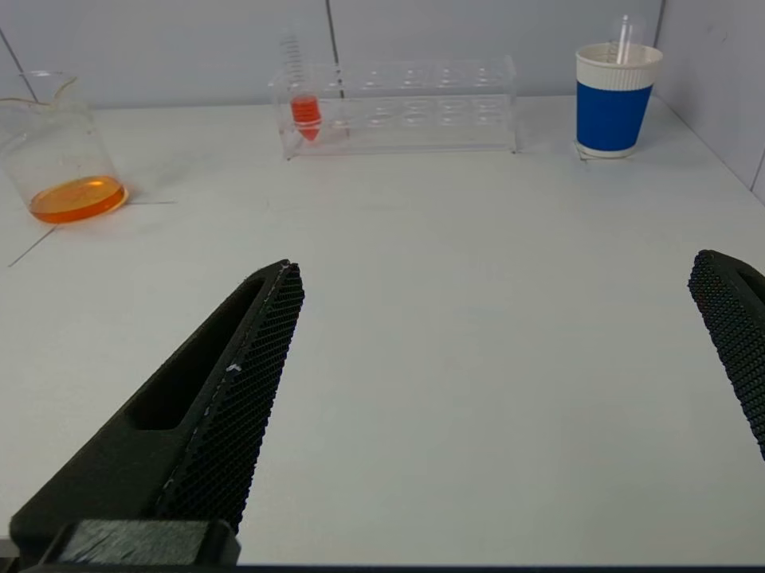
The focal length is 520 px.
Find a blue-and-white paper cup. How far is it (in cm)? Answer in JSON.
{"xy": [613, 84], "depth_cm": 45.4}
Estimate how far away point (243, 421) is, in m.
0.090
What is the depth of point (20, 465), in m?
0.249
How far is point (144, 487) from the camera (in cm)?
6.7
